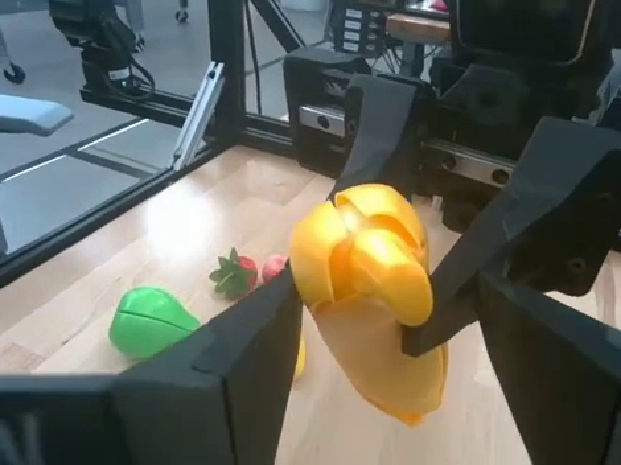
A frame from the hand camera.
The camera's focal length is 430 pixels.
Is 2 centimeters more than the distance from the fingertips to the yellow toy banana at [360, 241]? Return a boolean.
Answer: false
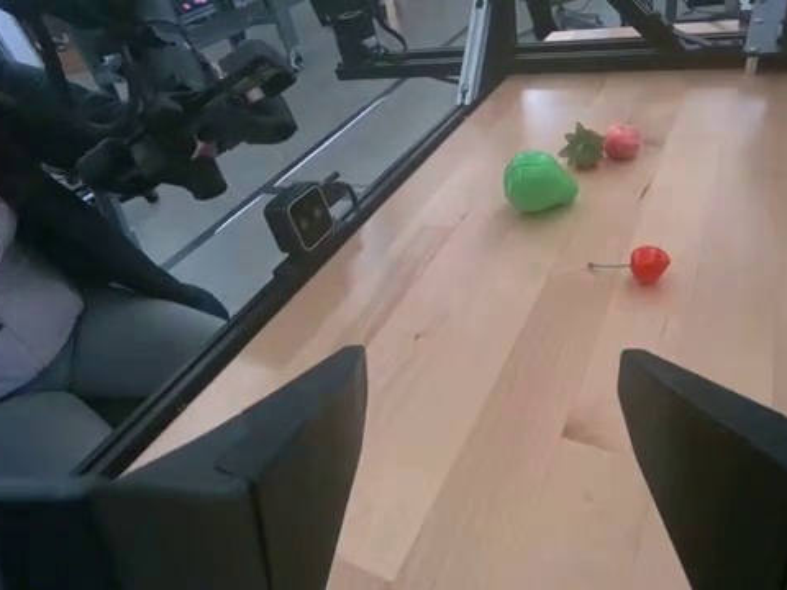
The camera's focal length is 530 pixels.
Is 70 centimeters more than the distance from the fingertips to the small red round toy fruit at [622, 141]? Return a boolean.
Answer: true
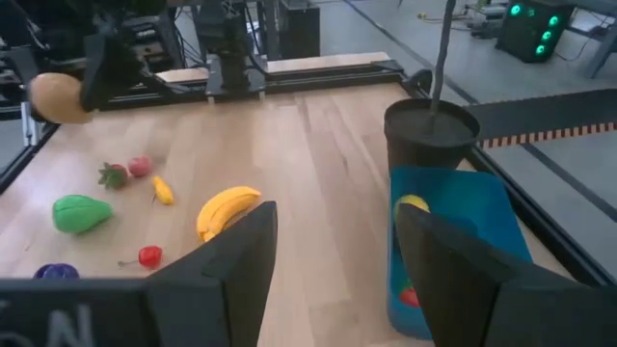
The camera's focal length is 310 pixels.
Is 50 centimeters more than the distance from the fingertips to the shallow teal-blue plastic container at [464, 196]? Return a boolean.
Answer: true
